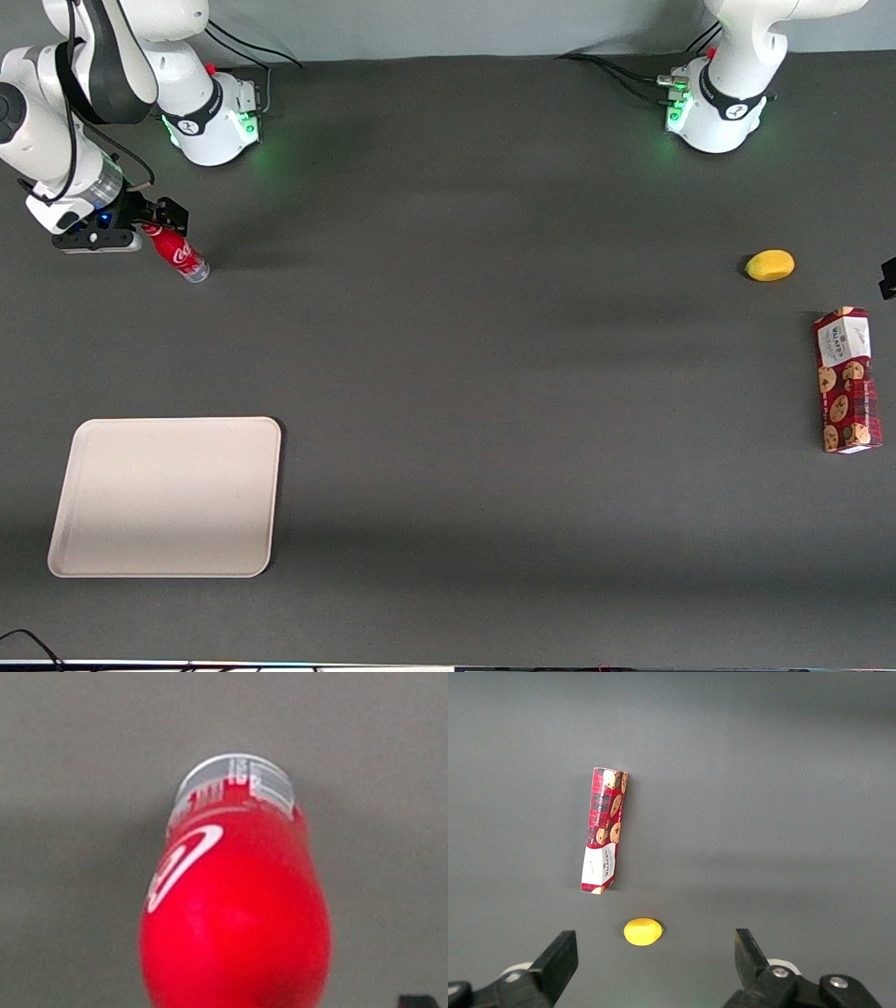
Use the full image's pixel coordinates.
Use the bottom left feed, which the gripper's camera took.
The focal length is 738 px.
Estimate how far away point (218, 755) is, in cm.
29.4
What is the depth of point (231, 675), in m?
0.286
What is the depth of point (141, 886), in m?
0.308
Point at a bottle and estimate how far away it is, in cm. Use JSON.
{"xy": [233, 989], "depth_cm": 16.1}
